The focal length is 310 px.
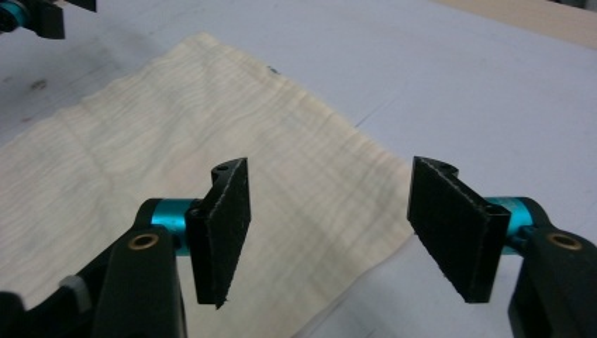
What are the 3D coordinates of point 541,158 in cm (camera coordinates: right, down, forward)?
(14.6, -0.6, 18.2)

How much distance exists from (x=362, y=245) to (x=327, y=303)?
0.036m

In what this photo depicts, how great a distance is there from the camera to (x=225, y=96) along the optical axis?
26.1 centimetres

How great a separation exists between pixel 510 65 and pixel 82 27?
1.539 feet

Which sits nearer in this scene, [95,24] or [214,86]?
[214,86]

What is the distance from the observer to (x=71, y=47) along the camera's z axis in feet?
1.170

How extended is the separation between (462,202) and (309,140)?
0.149m

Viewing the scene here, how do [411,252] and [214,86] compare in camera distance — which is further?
[214,86]

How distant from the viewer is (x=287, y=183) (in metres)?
0.199

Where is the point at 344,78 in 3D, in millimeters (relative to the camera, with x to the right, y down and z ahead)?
(38, -74, 251)

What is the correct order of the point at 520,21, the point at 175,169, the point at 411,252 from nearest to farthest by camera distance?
1. the point at 411,252
2. the point at 175,169
3. the point at 520,21

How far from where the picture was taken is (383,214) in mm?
177

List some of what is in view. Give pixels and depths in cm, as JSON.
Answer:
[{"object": "cloth", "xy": [142, 161], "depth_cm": 23.1}]

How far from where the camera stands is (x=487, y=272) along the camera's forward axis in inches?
2.80

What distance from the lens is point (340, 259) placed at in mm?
166

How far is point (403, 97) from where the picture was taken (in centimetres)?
22.9

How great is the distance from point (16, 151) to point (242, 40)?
224 millimetres

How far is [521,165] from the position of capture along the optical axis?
182mm
